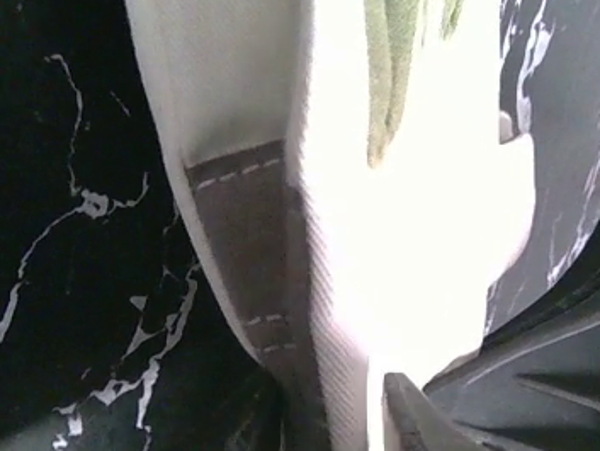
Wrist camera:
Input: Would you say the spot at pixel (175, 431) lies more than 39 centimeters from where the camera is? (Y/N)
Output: N
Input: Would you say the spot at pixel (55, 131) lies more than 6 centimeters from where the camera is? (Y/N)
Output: Y
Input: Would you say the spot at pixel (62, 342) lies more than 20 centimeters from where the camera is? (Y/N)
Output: N
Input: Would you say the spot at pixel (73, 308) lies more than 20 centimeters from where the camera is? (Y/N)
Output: N
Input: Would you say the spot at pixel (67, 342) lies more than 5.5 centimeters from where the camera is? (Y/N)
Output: Y
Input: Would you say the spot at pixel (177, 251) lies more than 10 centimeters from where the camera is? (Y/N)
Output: Y
